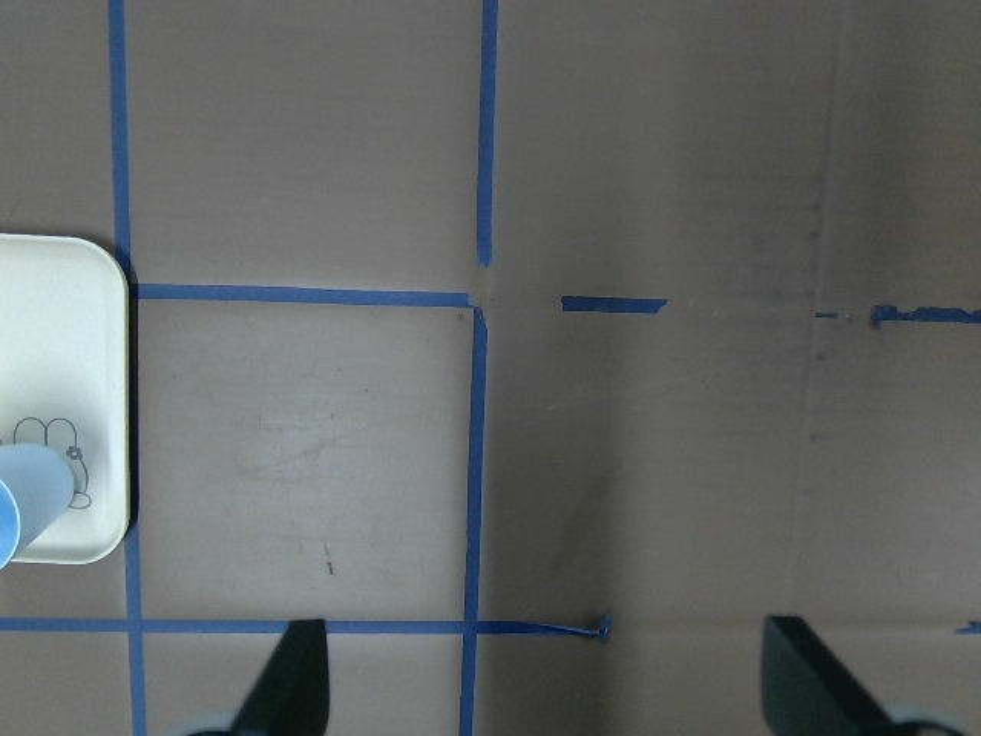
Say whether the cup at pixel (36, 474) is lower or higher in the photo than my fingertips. The cup at pixel (36, 474) is higher in the photo.
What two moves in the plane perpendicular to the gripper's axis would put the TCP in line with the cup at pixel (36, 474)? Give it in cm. Move the gripper 29.8 centimetres left and 3.6 centimetres down.
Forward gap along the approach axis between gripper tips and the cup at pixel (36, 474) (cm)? It's 27.8 centimetres.
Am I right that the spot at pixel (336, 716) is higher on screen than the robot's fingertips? No.
